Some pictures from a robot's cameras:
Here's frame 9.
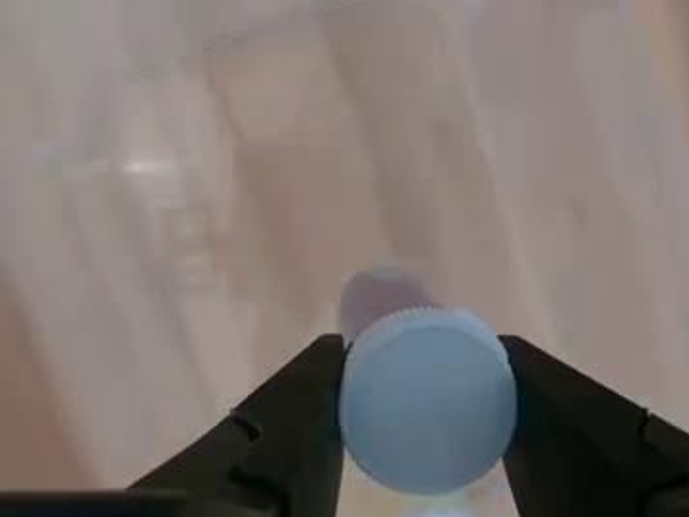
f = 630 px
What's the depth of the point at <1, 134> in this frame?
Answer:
0.190 metres.
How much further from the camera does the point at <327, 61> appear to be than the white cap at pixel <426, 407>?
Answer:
0.101 metres.
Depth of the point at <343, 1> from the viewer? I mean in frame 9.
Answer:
0.193 metres.
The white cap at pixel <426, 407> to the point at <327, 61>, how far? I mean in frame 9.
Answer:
0.132 metres.
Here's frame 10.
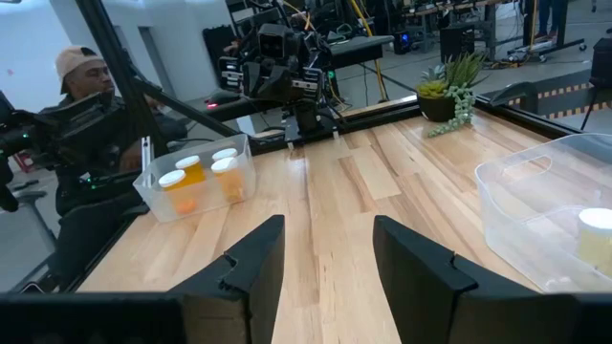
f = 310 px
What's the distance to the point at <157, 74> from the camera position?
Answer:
4.615 metres.
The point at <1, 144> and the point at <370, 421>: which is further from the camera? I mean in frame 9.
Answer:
The point at <1, 144>.
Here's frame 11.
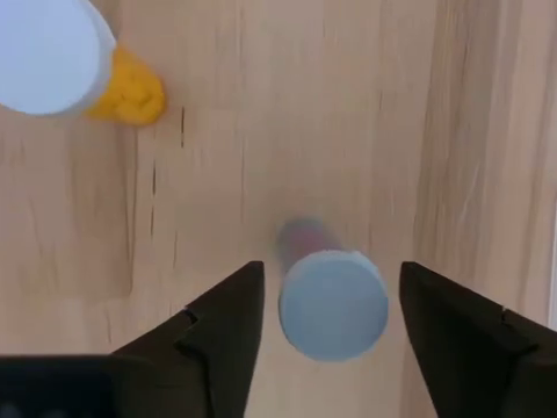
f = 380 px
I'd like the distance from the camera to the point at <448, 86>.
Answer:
0.141 metres.
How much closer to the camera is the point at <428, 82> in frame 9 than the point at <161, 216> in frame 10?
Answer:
0.344 metres.
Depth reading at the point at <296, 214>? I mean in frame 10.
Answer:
0.463 metres.
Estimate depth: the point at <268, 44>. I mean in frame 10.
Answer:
0.533 metres.
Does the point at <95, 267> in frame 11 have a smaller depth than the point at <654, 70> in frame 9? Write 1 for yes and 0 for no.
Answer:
1
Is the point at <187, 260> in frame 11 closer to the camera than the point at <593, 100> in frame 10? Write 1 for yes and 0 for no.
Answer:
1
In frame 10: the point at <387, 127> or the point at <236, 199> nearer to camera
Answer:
The point at <236, 199>.
